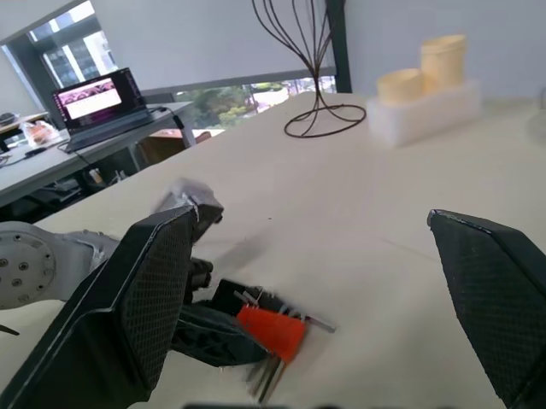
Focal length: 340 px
Query: Estimate depth: pixel (506, 375). Measure in cm. Leave out the unit.
Result: 6.8
Query: Tell me the distance from the camera to the holder seen at (272, 330). Measure in cm. Leave out the unit.
Result: 24.0
Query: So how far away from us is pixel (345, 41) in this picture (cm)? Leave out the unit.
Result: 77.5
Query: Say the depth of pixel (235, 283). Measure in cm. Leave out the unit.
Result: 29.4
Query: Pick the nearer of pixel (292, 284) and pixel (112, 111).
Result: pixel (292, 284)
Query: Of pixel (19, 233) and pixel (347, 109), which has the smaller depth?
Result: pixel (19, 233)
